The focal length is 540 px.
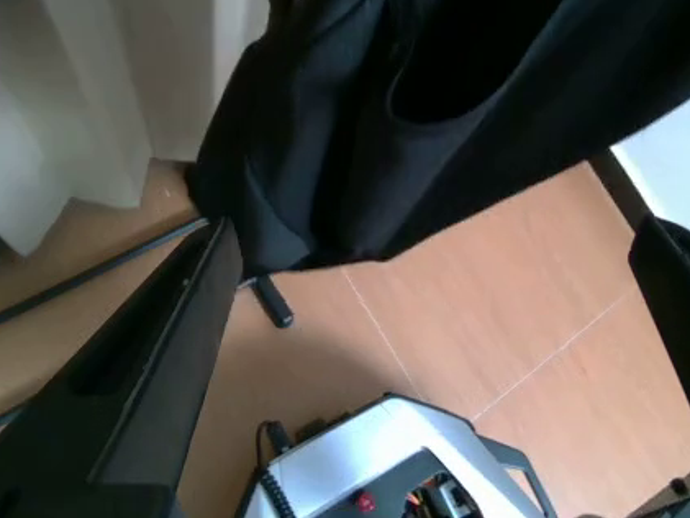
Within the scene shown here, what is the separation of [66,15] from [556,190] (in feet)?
3.96

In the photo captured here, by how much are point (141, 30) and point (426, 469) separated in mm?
817

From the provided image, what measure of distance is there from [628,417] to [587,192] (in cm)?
60.8

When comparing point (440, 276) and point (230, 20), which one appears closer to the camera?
point (230, 20)

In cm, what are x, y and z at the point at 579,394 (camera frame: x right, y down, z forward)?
(57.4, 33.2, 126.6)

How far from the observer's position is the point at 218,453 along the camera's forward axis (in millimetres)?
1049

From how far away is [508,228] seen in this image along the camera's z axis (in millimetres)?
1361

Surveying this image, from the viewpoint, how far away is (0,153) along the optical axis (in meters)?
0.83

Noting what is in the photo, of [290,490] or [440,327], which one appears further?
[440,327]

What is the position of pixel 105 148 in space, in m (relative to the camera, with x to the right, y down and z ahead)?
(-0.372, -0.174, 0.884)

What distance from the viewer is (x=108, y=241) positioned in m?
1.13

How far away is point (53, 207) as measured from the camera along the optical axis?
1059 millimetres

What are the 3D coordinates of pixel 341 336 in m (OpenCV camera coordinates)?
(-0.004, 0.168, 1.172)

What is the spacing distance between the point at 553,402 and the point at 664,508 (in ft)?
3.09

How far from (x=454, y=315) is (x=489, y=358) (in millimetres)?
130

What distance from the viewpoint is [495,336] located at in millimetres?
1266

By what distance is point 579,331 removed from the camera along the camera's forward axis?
1.32 m

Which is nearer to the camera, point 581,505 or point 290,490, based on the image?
point 290,490

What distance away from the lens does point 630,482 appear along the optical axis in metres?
1.22

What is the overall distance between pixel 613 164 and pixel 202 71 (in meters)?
1.09

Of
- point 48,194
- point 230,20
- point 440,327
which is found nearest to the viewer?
point 230,20

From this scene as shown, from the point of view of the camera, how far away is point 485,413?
1.20 meters

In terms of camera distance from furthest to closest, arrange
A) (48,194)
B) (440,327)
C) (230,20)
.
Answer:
(440,327)
(48,194)
(230,20)
